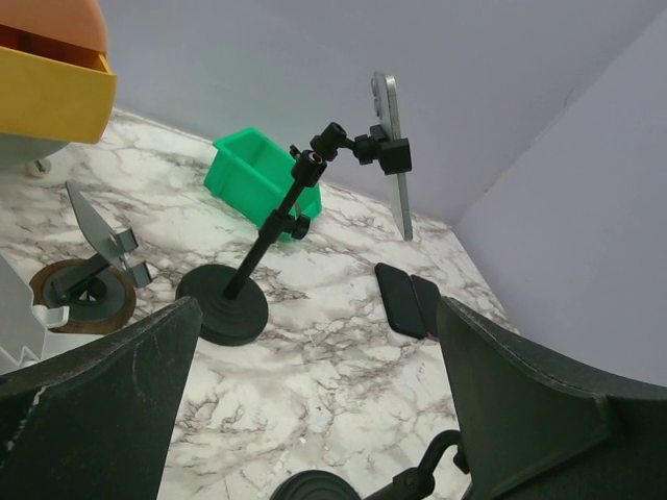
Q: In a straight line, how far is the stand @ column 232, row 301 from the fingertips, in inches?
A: 13.8
